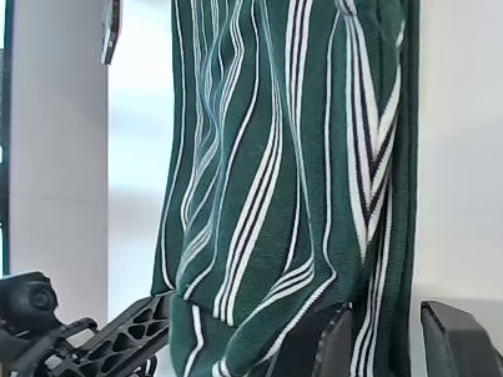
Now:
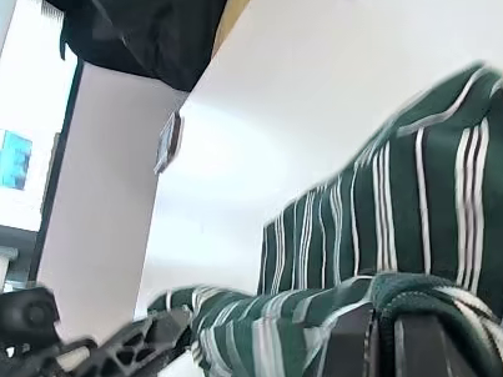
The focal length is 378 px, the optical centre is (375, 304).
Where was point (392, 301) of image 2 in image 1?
moved
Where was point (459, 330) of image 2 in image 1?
on the gripper
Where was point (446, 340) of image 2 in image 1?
on the gripper
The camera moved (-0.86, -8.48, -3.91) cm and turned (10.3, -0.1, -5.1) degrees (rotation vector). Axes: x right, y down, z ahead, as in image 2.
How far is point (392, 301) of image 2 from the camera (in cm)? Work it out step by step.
Same point in image 1: it moved, so can't triangulate
Depth by eye: about 9.1 cm
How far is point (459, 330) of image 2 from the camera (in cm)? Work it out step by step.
Same point in image 1: it moves with the camera, so can't triangulate
Depth by eye: about 8.4 cm
